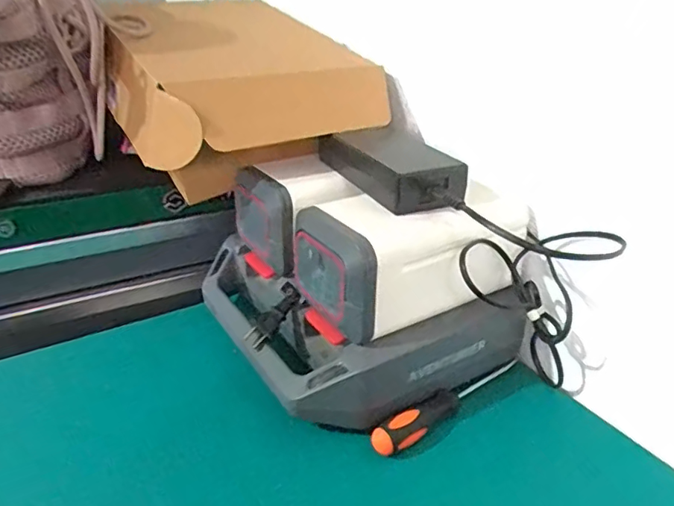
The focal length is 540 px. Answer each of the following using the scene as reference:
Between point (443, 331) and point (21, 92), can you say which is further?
point (21, 92)

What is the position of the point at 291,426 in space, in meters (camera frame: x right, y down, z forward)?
(-0.053, 0.202, 0.631)

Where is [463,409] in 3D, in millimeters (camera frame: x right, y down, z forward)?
(112, 139, 481)

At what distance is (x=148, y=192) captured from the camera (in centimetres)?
64.1

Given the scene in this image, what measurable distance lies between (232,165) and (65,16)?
20.5 cm

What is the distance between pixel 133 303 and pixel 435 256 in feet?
1.389

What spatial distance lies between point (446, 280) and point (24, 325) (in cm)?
48.7

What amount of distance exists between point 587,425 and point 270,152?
1.315 feet

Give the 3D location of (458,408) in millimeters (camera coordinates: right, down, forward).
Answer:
(108, 137, 479)

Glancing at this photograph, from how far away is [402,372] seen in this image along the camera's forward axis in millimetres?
445

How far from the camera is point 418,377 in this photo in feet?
1.509

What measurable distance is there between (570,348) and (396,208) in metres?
0.209

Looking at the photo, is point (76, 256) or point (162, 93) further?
point (76, 256)

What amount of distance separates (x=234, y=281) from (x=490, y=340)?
27.9cm

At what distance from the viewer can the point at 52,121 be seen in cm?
59.4

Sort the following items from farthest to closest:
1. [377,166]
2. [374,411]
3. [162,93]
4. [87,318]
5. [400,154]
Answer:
[87,318] → [400,154] → [377,166] → [162,93] → [374,411]

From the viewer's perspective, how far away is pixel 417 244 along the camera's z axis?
434mm

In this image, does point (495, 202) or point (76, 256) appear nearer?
point (495, 202)

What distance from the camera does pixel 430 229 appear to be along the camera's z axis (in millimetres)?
446

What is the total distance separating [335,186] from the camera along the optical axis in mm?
538

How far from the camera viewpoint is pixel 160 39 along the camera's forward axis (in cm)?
63.4

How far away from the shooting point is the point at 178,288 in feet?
2.339

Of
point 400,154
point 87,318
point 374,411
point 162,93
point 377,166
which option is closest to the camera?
point 374,411
